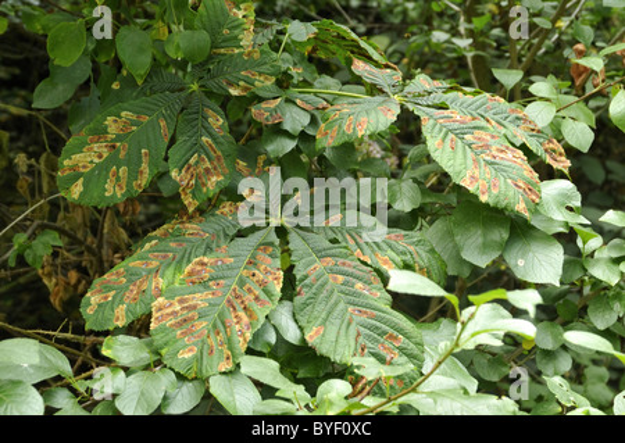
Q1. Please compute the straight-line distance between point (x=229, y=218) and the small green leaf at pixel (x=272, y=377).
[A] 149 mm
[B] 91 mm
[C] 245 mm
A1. [C]

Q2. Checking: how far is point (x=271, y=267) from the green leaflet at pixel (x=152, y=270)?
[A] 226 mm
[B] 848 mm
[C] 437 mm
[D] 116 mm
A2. [D]

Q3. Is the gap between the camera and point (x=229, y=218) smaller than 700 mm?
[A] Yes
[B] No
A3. [B]

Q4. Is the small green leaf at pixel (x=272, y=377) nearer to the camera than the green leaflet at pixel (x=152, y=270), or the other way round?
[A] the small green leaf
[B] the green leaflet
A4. [A]

